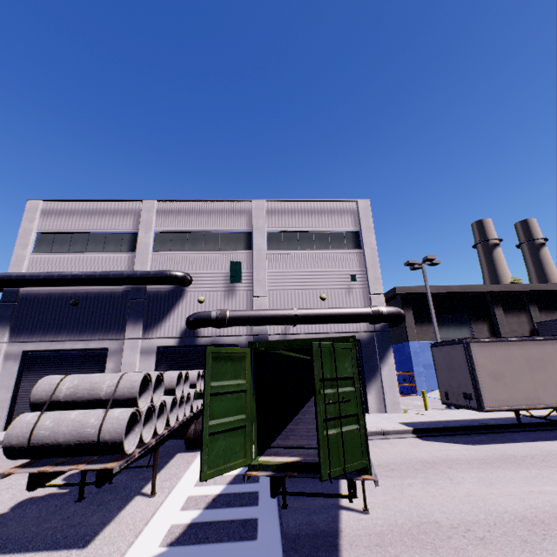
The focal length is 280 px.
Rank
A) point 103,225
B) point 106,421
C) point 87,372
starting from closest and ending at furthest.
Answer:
point 106,421 → point 87,372 → point 103,225

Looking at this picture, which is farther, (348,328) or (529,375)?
(348,328)

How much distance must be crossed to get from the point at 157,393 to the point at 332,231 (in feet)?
53.7

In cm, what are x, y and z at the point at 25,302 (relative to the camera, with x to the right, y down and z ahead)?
(-1628, 154, 1794)

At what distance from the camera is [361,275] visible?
19.7m

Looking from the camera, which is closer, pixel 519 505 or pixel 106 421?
pixel 106 421

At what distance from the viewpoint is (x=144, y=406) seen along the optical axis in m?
6.64

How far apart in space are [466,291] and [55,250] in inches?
1464

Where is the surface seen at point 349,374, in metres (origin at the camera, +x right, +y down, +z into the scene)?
(1.20, 1.63, 4.71)

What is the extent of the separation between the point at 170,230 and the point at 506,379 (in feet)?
67.5

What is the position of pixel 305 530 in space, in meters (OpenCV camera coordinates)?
(0.55, 5.10, 5.63)

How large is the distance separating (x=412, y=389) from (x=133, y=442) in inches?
1107

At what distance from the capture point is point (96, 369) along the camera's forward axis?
1722 centimetres

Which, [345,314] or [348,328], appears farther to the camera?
[348,328]

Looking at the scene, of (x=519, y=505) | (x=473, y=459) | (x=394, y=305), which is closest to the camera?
(x=519, y=505)

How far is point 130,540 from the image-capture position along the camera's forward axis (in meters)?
5.50

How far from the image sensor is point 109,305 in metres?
18.2

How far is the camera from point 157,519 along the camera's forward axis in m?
6.28

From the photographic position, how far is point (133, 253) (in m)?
19.3

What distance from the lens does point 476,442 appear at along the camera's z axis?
1121 cm

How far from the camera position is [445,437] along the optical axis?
1215 centimetres

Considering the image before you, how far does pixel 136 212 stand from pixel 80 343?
9.51 meters

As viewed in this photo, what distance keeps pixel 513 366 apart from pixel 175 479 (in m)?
13.4
